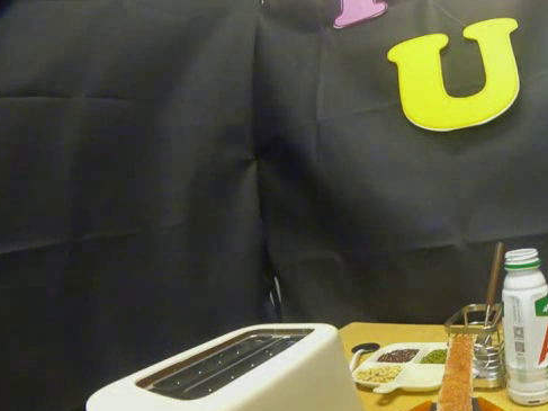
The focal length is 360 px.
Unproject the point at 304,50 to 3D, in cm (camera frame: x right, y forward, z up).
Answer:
(3.4, 95.5, 50.0)

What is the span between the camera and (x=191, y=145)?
0.907 meters

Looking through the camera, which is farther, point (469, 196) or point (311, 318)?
point (311, 318)

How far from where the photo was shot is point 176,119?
885 mm

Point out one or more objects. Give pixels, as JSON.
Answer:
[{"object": "brown stick", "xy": [494, 276]}]

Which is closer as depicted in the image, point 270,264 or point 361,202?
point 361,202

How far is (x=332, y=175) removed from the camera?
84.6 cm

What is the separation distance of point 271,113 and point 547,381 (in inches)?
36.74

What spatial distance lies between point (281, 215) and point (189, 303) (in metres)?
0.347

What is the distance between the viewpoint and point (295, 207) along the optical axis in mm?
920

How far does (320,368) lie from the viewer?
0.241 m

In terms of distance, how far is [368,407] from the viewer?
37.2 centimetres

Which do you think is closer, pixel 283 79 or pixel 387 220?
pixel 387 220

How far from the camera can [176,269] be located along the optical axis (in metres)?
0.833

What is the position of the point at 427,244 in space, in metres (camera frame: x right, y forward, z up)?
(0.310, 0.685, -0.092)

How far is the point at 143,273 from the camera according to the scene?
30.93 inches

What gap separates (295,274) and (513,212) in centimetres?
56.6

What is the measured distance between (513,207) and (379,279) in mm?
346
